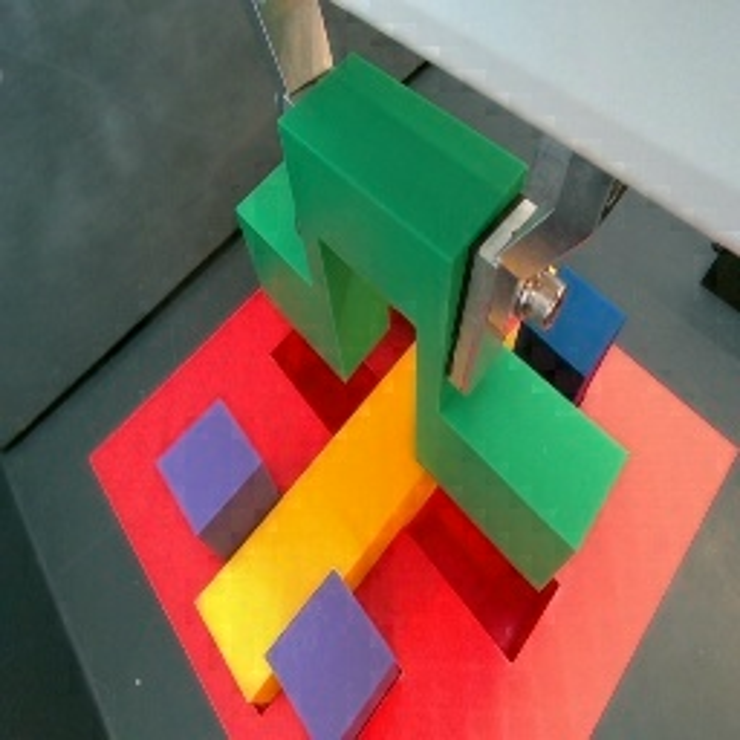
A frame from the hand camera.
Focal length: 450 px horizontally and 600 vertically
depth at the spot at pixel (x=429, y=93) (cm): 41.5
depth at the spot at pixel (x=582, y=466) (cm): 14.3
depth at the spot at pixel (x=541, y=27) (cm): 6.3
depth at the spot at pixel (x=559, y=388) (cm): 18.6
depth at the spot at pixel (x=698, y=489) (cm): 20.5
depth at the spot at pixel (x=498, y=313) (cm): 11.6
